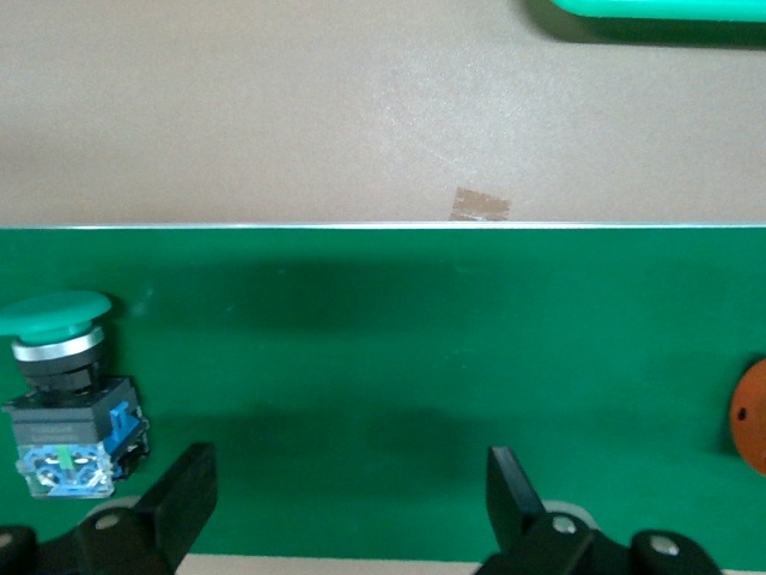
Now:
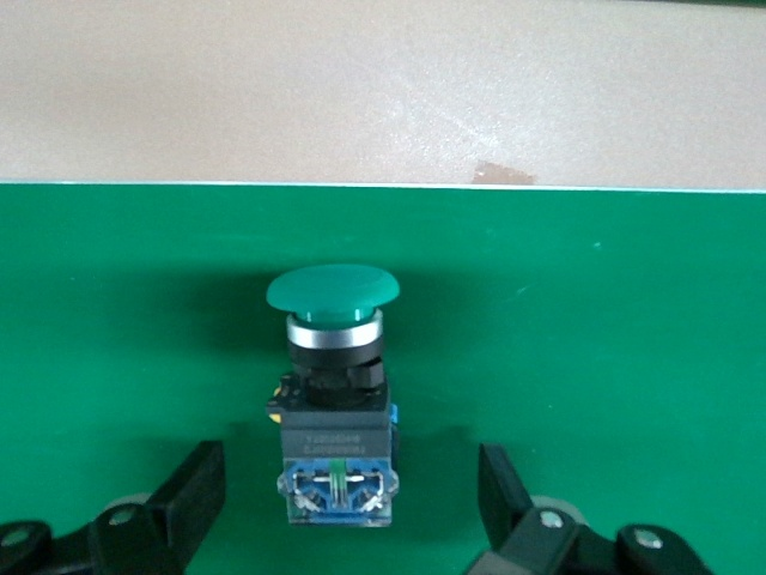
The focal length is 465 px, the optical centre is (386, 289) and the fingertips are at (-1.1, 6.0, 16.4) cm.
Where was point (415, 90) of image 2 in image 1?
[401, 127]
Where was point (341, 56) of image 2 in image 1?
[335, 99]
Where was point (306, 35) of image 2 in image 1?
[305, 81]
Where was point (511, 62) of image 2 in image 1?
[485, 101]
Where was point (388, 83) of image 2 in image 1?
[377, 121]
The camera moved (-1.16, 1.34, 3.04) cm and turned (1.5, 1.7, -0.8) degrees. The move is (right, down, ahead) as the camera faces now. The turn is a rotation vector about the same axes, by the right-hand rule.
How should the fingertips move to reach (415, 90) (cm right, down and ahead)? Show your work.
Match in image 1: (401, 127)
Lens distortion: small
Without the rotation = (401, 127) rotated by (-1.5, -1.7, 0.8) degrees = (389, 141)
Disparity in y = 141 - 90 = 51 px
Pixels from centre = 141 - 289 = -148 px
Depth = (focal length * move down - pixels from centre * move ahead) / disparity = (465 * 1.34 - (-148) * 3.04) / 51 = (623.1 - (-449.92)) / 51 = 1073.02 / 51 = 21.0 cm
Right of the camera = (x - centre x) * depth / focal length = (415 - 386) * 21.0 / 465 = 1.3 cm
Down from the camera = (y - centre y) * depth / focal length = (90 - 289) * 21.0 / 465 = -9.0 cm
Offset = (right, down, depth) - fingertips = (1.3, -9.0, 21.0) - (-1.1, 6.0, 16.4) = (2.4, -15.0, 4.6) cm
Is that point where the fingertips would close? no
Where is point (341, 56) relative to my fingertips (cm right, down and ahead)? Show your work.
Match in image 1: (335, 99)
Lens distortion: small
Without the rotation = (335, 99) rotated by (-1.5, -1.7, 0.8) degrees = (324, 112)
Disparity in y = 112 - 56 = 56 px
Pixels from centre = 112 - 289 = -177 px
Depth = (focal length * move down - pixels from centre * move ahead) / disparity = (465 * 1.34 - (-177) * 3.04) / 56 = (623.1 - (-538.08)) / 56 = 1161.18 / 56 = 20.7 cm
Right of the camera = (x - centre x) * depth / focal length = (341 - 386) * 20.7 / 465 = -2.0 cm
Down from the camera = (y - centre y) * depth / focal length = (56 - 289) * 20.7 / 465 = -10.4 cm
Offset = (right, down, depth) - fingertips = (-2.0, -10.4, 20.7) - (-1.1, 6.0, 16.4) = (-0.9, -16.4, 4.3) cm
Is that point where the fingertips would close? no
